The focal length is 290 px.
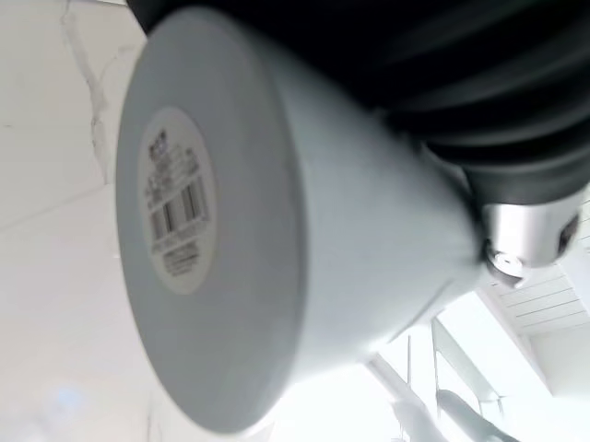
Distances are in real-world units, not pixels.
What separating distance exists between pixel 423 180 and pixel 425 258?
1.8cm

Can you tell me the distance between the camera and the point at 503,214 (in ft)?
0.253

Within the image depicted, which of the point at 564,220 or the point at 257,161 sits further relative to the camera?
the point at 564,220

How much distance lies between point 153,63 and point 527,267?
11.8 centimetres

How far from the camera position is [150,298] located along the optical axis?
2.82 inches

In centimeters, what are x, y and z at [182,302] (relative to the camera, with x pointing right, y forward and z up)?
(-2.6, 6.2, -1.4)

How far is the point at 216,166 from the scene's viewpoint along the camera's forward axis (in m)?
0.052

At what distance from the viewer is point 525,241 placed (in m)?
0.083

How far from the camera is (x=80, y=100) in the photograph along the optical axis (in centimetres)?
62.0

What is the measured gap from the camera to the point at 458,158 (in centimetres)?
6.6

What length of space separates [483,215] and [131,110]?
97mm

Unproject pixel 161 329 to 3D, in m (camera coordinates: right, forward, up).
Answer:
(-0.033, 0.069, -0.022)

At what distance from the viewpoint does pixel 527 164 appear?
0.192 feet

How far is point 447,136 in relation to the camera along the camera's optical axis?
2.37 inches

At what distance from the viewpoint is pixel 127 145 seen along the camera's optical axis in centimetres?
7.3

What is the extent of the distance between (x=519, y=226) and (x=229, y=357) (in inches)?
3.16

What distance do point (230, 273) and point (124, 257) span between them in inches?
1.83

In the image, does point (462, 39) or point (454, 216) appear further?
point (454, 216)

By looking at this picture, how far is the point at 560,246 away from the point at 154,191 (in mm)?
112

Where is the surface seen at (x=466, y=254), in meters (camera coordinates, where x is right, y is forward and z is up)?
(0.048, 0.085, -0.005)

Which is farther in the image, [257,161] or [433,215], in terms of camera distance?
[433,215]
